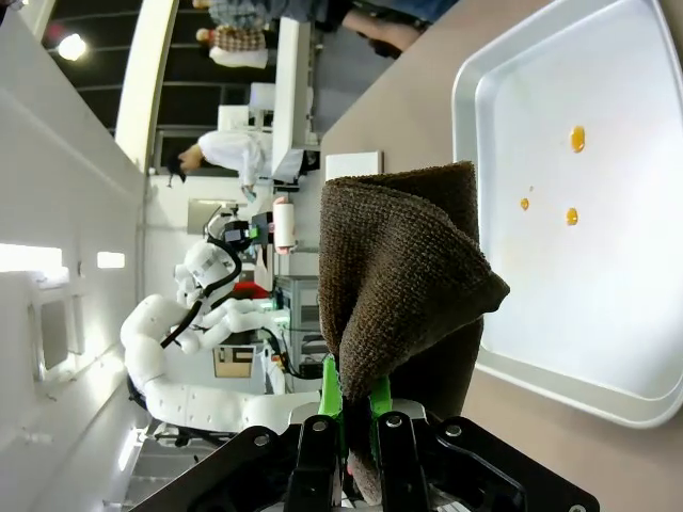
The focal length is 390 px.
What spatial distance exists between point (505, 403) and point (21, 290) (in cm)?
283.9

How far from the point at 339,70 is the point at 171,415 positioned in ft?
12.424

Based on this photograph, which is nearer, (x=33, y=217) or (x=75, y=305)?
(x=33, y=217)

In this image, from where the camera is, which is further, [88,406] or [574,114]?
[88,406]

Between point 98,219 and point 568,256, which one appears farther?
point 98,219

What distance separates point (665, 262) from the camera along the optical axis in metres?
0.212

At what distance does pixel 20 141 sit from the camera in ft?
6.123

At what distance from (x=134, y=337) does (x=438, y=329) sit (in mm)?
989

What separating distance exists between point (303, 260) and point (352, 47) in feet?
7.115

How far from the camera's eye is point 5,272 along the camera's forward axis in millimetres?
1792

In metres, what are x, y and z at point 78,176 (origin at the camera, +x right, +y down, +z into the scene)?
(-2.465, -0.816, 3.008)

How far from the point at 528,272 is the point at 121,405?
500.2 cm

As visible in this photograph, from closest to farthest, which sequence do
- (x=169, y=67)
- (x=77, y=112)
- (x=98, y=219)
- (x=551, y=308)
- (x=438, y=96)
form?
(x=551, y=308) < (x=438, y=96) < (x=77, y=112) < (x=98, y=219) < (x=169, y=67)

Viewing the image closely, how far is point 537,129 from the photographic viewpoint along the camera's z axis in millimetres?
340

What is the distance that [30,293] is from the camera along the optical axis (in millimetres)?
2114

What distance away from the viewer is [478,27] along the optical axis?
0.414 metres

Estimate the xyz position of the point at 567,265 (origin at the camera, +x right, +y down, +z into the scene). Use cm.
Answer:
(20.3, 0.1, 31.1)

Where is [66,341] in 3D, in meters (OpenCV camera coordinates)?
(-2.335, 0.664, 2.688)

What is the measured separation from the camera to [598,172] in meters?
0.273

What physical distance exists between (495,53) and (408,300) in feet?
1.242

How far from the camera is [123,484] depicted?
3.486 m

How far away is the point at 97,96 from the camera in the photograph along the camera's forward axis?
198.41 inches

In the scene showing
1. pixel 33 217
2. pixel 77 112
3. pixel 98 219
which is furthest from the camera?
pixel 98 219
